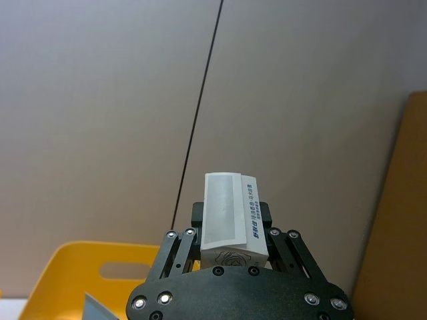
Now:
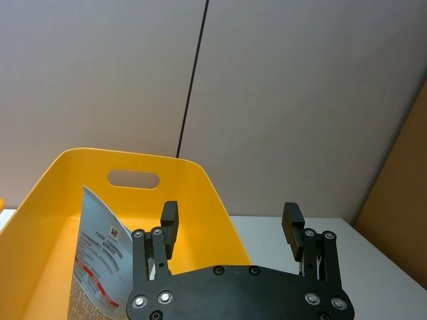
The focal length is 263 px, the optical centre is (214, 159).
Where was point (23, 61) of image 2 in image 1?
[33, 178]
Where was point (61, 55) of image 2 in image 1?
[65, 173]
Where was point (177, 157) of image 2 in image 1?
hidden
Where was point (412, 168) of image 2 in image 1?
[380, 259]
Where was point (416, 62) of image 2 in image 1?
[362, 167]
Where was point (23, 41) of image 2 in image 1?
[36, 164]
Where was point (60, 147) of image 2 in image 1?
[51, 251]
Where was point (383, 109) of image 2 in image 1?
[343, 205]
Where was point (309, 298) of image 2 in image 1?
on the gripper
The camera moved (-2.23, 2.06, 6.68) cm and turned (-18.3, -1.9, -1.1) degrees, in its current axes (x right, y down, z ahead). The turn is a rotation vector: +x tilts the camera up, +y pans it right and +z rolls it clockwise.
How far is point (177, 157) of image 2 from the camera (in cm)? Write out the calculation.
Same point in image 1: hidden, so can't triangulate
Depth by eye ~ 43.9 cm
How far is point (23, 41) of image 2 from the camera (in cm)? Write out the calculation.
Same point in image 1: (36, 164)
Lens distortion: small
Corrected for the turn = (36, 164) rotated by (18.3, 1.9, 1.1) degrees = (41, 75)
Shift in y = 75 - 41 = 34 px
Pixels from centre = 75 - 159 = -84 px
Depth = (focal length * move down - pixels from centre * move ahead) / shift = (263 * 2.06 - (-84) * 6.68) / 34 = (541.78 - (-561.12)) / 34 = 1102.9 / 34 = 32.4 cm
